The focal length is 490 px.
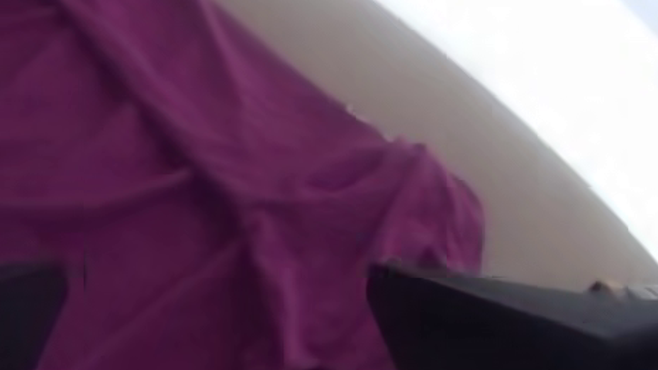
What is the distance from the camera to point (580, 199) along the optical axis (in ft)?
1.49

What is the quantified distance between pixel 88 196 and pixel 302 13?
291 mm

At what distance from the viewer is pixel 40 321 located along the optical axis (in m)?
0.08

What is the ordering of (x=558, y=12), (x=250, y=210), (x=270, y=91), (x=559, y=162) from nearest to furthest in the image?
(x=250, y=210) → (x=270, y=91) → (x=559, y=162) → (x=558, y=12)

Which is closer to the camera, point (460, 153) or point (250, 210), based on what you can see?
point (250, 210)

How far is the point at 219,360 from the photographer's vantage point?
23.5 centimetres

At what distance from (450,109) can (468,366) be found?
1.304ft

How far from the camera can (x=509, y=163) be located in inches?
17.24

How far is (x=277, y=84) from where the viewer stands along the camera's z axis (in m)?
0.37

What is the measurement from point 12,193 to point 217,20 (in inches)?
9.27

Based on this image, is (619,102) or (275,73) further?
(619,102)

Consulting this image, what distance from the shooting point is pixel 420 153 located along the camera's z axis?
1.093ft

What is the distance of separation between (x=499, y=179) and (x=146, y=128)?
0.977ft

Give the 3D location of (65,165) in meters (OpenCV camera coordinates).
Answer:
(-0.154, -0.010, 0.258)

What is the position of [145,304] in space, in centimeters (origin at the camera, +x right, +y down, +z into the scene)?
(-9.4, 6.4, 23.8)

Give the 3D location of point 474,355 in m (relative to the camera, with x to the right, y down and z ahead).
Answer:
(0.024, 0.027, 0.073)

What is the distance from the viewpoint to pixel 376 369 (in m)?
0.26

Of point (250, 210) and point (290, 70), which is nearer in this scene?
point (250, 210)

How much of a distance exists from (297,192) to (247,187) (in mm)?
30

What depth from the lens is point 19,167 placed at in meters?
0.24

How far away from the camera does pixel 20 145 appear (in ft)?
0.83

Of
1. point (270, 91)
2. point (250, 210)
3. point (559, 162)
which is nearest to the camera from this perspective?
point (250, 210)

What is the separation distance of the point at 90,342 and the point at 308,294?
11.7cm
